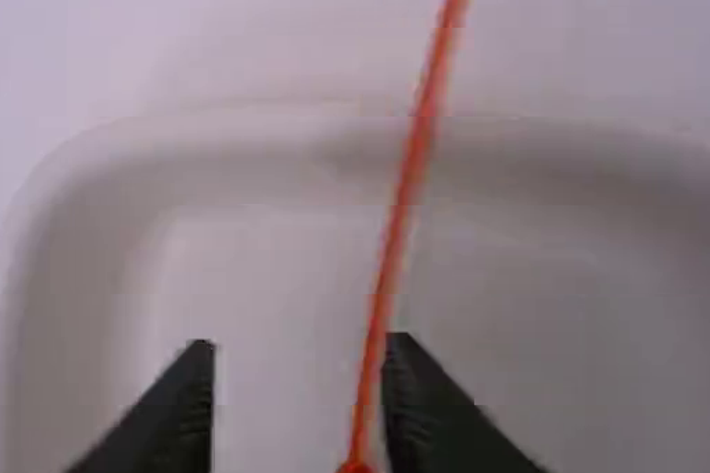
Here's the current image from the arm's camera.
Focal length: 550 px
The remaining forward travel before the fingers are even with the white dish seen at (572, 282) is 0.038 meters.
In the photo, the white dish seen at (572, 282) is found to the right of the gripper.
